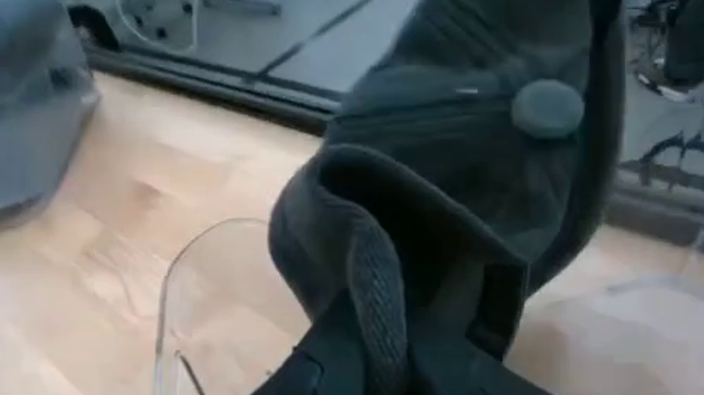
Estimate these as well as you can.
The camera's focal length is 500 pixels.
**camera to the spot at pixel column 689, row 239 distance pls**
11.2 in

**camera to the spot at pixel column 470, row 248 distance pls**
5.5 in

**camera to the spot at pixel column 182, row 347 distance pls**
11.2 in

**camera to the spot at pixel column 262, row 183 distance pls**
15.2 in

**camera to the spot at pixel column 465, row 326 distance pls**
5.7 in

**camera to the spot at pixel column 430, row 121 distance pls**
6.0 in

